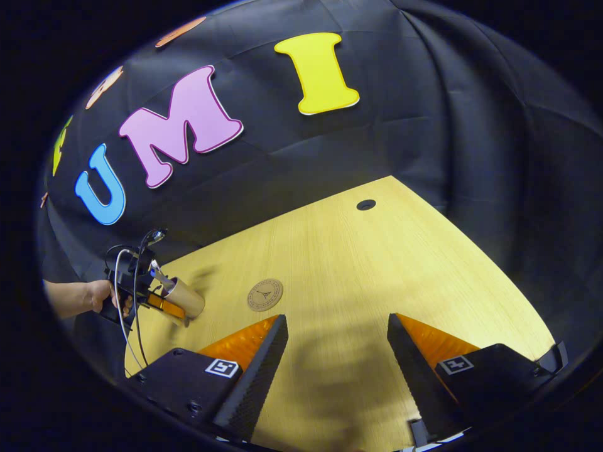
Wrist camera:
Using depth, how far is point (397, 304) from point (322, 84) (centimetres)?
57.6 centimetres
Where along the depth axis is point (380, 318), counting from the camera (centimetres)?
24.1 centimetres
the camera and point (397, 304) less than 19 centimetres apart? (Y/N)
N
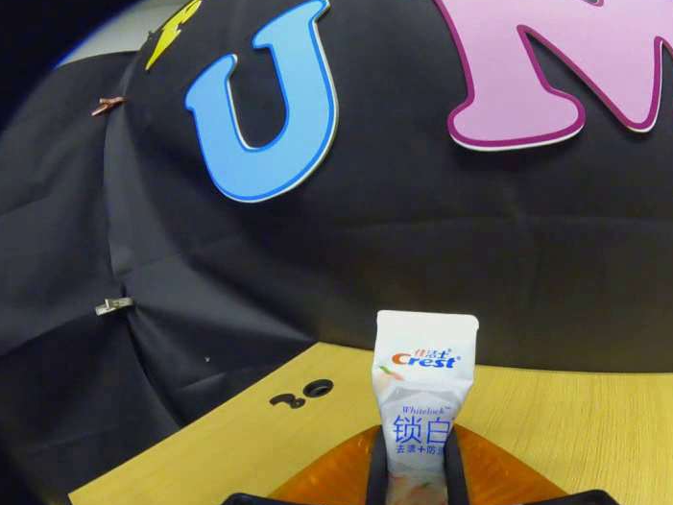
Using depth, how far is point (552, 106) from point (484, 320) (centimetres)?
29.2 centimetres
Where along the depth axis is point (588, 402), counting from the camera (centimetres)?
23.1 centimetres
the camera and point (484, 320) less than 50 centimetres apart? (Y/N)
Y
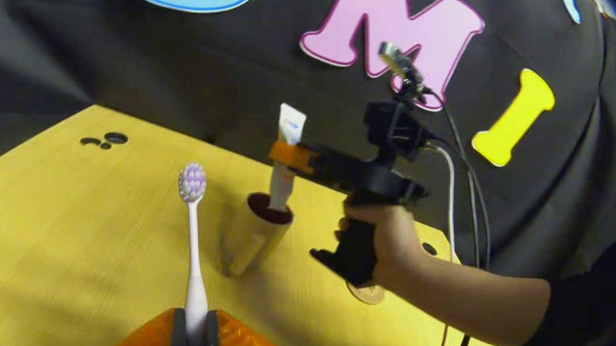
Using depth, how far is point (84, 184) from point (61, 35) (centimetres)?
40.7 centimetres
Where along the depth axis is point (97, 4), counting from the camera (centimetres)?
43.0 centimetres
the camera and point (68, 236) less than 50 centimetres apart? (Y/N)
Y
